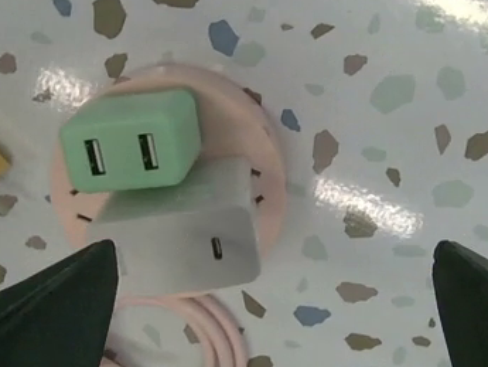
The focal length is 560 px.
What is the forward (approach-axis) distance from the jaw tips to the white plug at (x=184, y=237)? 2.2 centimeters
Would the hand remain short of the green plug at (x=136, y=140) following a 3 centimeters forward move along its axis? Reply YES or NO. YES
Right or left: which way to slide the gripper toward the white plug at (x=184, y=237)? Left
How far laterally do the gripper fingers have to travel to be aligned with the green plug at (x=136, y=140)? 4.5 centimeters left
